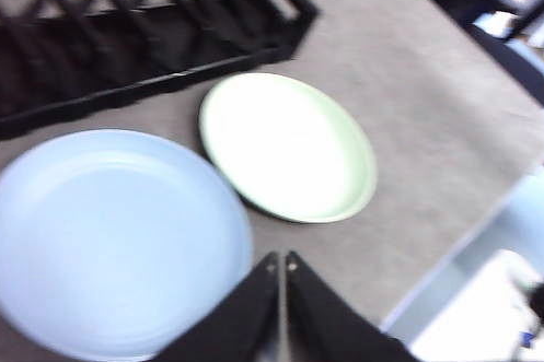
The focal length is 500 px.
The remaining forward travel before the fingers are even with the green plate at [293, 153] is 402mm.
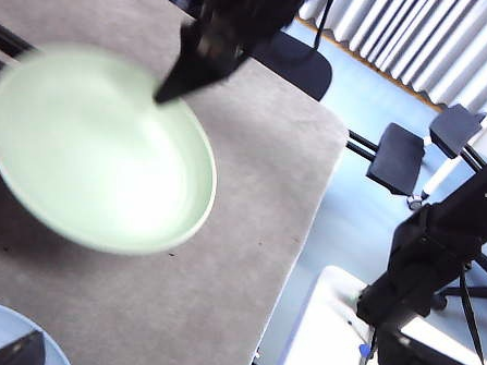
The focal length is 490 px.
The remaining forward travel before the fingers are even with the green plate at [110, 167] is 338mm.
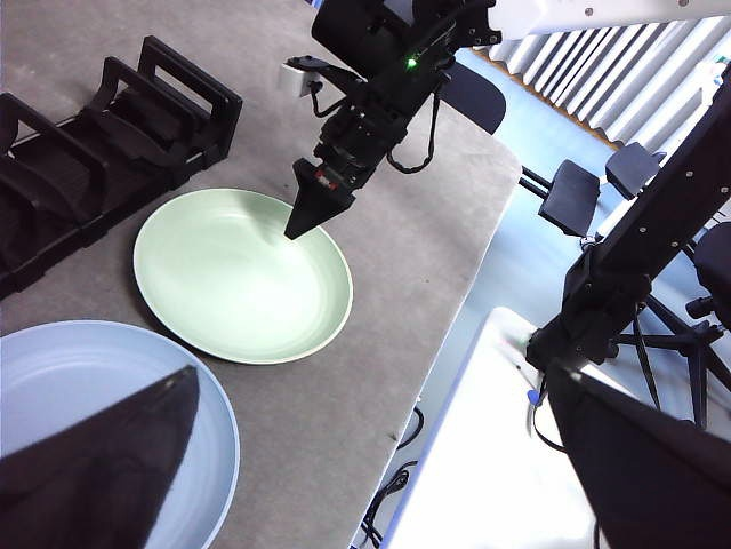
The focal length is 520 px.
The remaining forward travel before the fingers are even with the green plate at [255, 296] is 335mm.
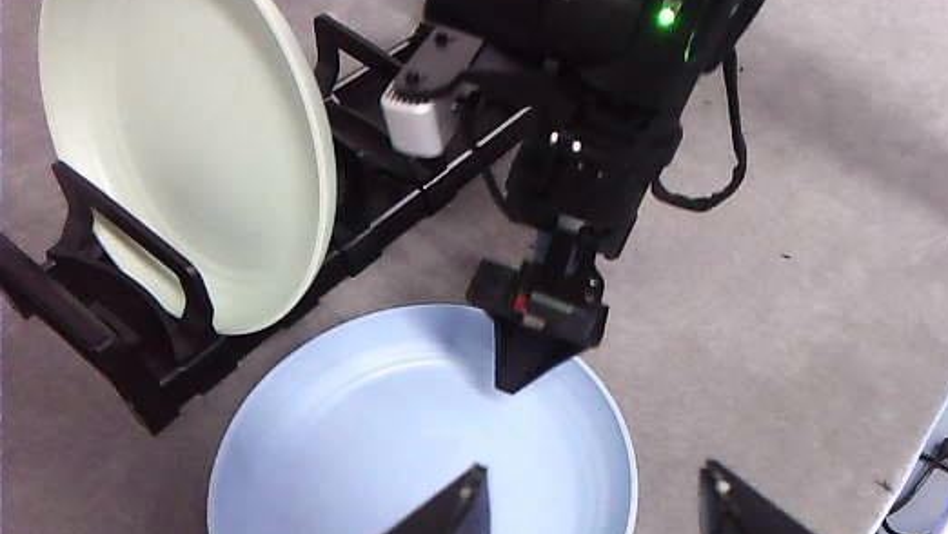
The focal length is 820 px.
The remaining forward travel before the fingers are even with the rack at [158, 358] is 272mm.
